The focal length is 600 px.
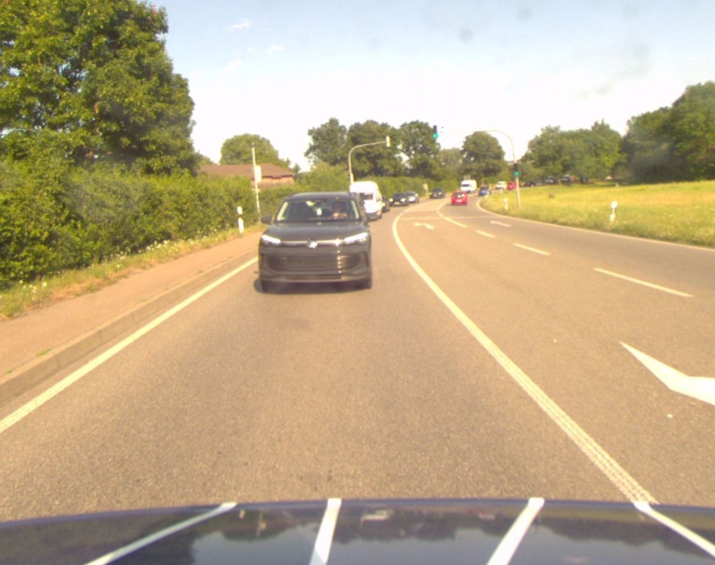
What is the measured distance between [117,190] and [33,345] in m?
8.42

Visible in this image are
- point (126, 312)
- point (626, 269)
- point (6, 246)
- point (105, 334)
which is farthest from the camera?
point (626, 269)

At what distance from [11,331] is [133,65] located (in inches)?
599

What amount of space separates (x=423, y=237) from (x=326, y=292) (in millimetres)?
12203

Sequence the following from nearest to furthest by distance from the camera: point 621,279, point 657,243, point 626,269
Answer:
point 621,279, point 626,269, point 657,243

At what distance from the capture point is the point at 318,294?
33.6 ft

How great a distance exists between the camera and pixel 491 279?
1150 cm

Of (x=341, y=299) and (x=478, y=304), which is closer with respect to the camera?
(x=478, y=304)

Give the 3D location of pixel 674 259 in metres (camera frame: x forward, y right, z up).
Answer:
(13.55, 6.98, 0.58)

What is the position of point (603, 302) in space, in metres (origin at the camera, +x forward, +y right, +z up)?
(8.99, 3.56, -0.24)

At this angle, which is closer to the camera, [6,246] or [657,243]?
[6,246]

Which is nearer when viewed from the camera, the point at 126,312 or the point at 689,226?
the point at 126,312

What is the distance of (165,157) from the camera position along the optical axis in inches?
826

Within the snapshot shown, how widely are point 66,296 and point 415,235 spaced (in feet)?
50.5

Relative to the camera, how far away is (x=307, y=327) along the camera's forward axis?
7789mm

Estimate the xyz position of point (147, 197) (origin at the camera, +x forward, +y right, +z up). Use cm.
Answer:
(1575, -569, 230)

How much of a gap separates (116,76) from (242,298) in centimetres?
1286

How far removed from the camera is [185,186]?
65.5 ft

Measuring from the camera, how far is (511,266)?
1334 centimetres

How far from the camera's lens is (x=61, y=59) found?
2073cm

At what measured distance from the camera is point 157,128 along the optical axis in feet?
68.9

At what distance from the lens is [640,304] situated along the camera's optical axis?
8.73 metres

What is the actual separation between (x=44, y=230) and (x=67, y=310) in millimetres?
2580
